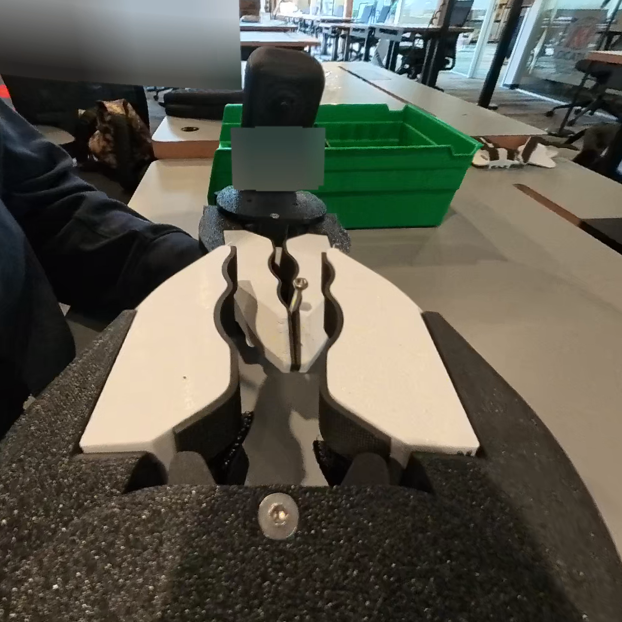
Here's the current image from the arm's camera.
Given the surface at x=188, y=287 and the surface at x=124, y=199, return the one closer to the camera.

the surface at x=188, y=287

Given the surface at x=113, y=156 and the surface at x=19, y=327, return the one closer to the camera.

the surface at x=19, y=327

Given the surface at x=22, y=104 and the surface at x=542, y=345, return the one closer to the camera.

the surface at x=542, y=345

For this image, determine the depth of the surface at x=194, y=297. Report lengths in millimetres.

around 94 mm

Length of the straight line joining the surface at x=194, y=297 and the surface at x=124, y=199? Report lengths in millimetres.

around 1016 mm

